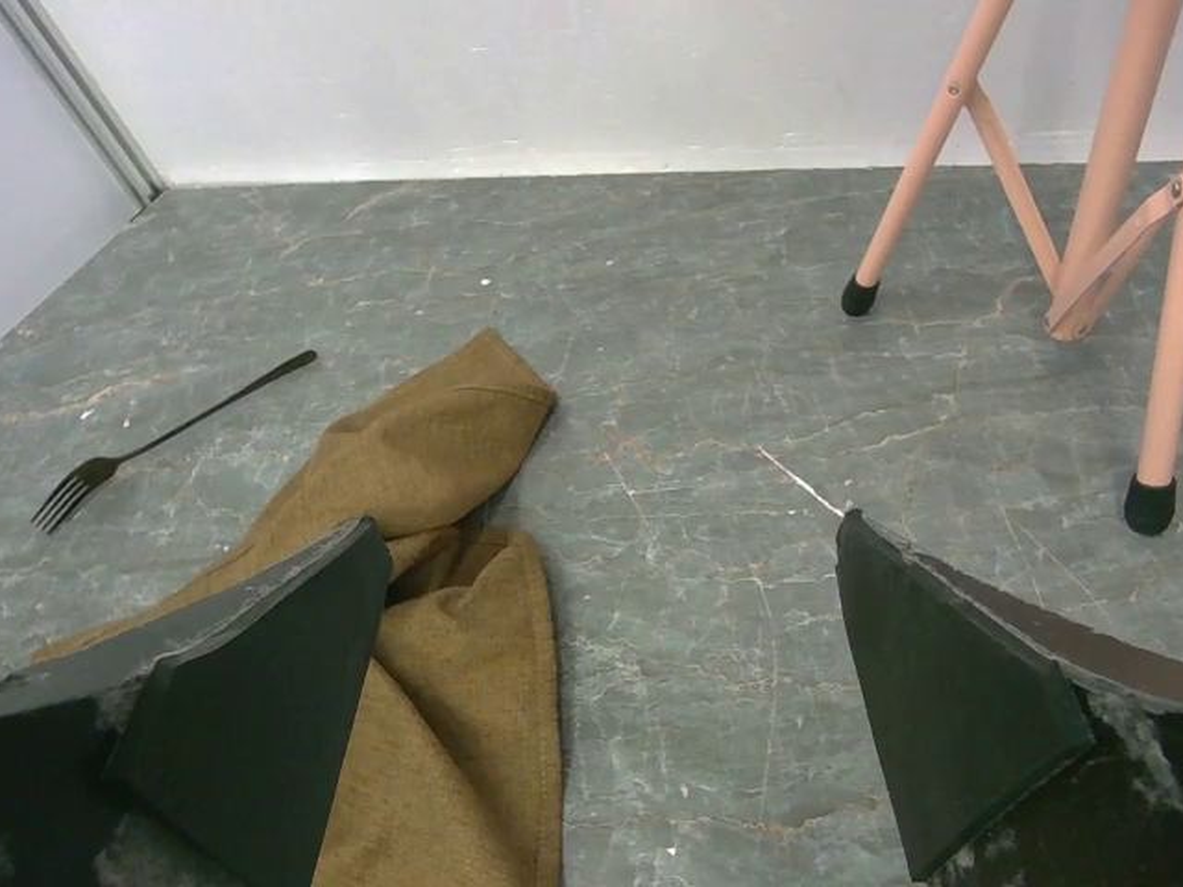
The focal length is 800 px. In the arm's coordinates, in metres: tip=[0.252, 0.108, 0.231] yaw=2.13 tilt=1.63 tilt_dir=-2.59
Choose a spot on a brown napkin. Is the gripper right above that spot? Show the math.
Brown napkin: pixel (444, 821)
Spot straight below the gripper: (733, 870)
Error right in the image: about -0.112 m
Error up in the image: about 0.017 m
Image right, in the arm's axes = (cos(yaw), sin(yaw)) = (cos(2.13), sin(2.13)) = (-0.531, 0.848)
Image up, in the arm's axes = (-sin(yaw), cos(yaw)) = (-0.848, -0.531)
Move = error right * image right + error up * image up = -0.112 * (-0.531, 0.848) + 0.017 * (-0.848, -0.531) = (0.045, -0.104) m
New position = tip + move = (0.252, 0.108) + (0.045, -0.104) = (0.297, 0.004) m
Length of the move = sqrt(0.045^2 + (-0.104)^2) = 0.113 m
Lined up (within 0.02 m)? 0.113 >= 0.02, so no
